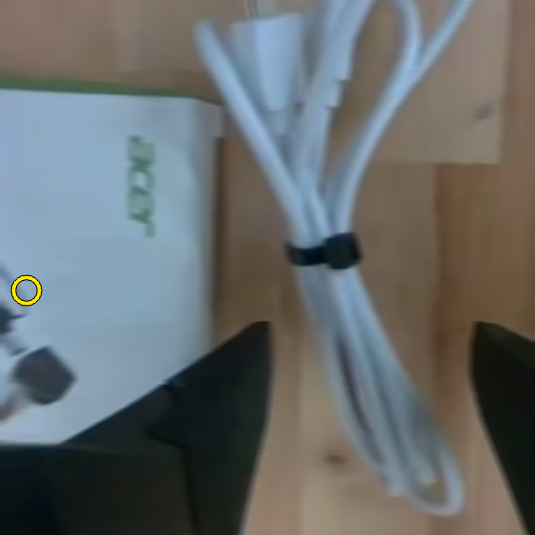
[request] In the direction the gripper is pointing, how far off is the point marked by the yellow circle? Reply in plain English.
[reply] I'd say 0.5 cm.
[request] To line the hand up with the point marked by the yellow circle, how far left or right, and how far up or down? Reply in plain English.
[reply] I'd say 8.1 cm to the left and 1.1 cm up.
